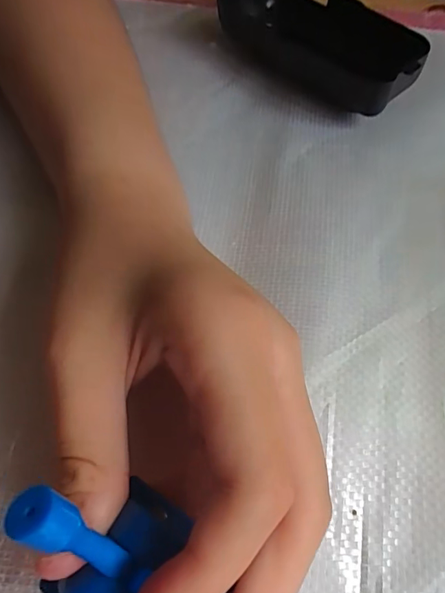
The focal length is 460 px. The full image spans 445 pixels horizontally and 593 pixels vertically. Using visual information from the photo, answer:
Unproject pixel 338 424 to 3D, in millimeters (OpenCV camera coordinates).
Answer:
(41, 46, 148)

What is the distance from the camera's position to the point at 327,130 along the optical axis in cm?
24.0

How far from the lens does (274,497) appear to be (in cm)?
8.3

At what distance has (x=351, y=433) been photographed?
0.482 ft

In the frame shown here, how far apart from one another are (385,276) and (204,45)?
0.582ft

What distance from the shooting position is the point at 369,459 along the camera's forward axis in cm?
14.3

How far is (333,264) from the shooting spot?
7.53 inches

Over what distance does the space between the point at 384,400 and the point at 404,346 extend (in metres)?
0.025

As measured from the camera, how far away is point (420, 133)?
23.4cm

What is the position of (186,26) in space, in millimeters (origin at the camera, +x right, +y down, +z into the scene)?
(-16, -150, 294)

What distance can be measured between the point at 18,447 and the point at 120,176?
0.307ft

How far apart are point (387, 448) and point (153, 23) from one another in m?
0.269

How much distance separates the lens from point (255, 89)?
0.263m

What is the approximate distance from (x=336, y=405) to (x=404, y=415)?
0.025 metres

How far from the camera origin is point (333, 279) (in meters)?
0.186

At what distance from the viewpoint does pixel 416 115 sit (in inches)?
9.46

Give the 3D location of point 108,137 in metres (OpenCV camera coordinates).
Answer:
(-0.036, -0.051, 0.170)
